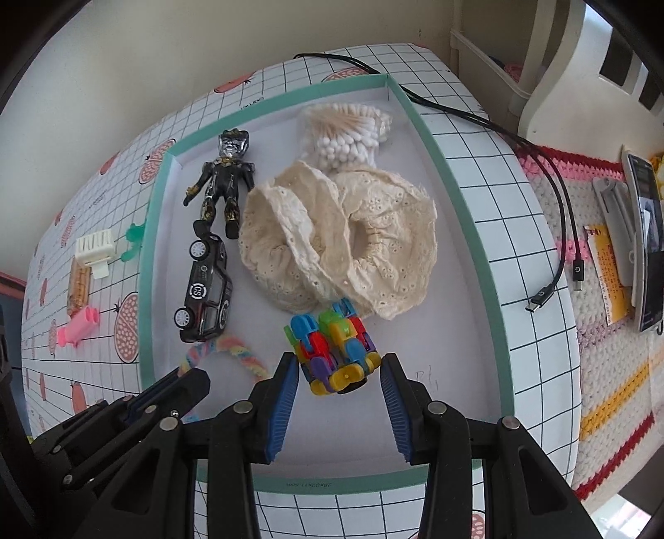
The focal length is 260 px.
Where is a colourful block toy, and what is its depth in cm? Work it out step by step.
Location: (335, 350)
Opposite edges: (319, 315), (353, 390)
Span in the image = √((353 - 319)² + (390 - 315)²) = 82 px
Actual span ≈ 3.8 cm
Depth = focal length × actual span / span in the image = 260 × 3.8 / 82 = 12.0 cm
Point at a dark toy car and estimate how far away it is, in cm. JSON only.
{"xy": [201, 319], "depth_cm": 13.7}
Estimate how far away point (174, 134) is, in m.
0.243
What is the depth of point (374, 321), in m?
0.145
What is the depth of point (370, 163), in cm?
14.3
